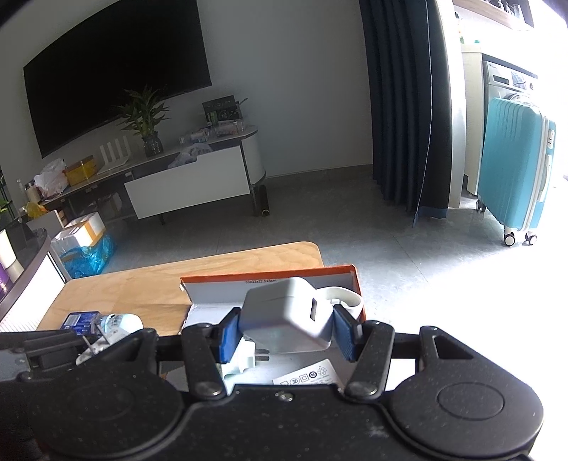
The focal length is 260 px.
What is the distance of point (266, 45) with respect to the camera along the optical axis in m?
1.107

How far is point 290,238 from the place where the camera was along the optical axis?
1.148 m

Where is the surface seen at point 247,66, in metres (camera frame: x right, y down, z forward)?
(-0.211, -0.996, 1.172)

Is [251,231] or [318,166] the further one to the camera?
[318,166]

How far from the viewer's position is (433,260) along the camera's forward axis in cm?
88.9

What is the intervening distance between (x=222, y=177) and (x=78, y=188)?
0.915 metres

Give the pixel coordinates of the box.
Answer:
(270, 275)

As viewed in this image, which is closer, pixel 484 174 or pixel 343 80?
pixel 484 174

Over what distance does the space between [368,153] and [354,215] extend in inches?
21.66

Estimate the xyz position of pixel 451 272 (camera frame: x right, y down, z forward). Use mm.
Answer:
(599, 83, 821)

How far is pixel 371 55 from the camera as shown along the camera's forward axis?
1.028 metres

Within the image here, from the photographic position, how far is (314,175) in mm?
1577

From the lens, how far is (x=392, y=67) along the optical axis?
0.893 meters

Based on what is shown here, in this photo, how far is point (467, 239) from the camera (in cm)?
94.7

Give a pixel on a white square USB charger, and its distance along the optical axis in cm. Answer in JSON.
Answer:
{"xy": [288, 319], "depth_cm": 10.4}

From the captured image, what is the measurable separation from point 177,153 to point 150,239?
20.85 inches

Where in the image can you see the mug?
(346, 298)

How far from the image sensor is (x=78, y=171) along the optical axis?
47.55 inches

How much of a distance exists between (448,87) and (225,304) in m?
1.099

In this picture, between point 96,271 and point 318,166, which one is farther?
point 318,166
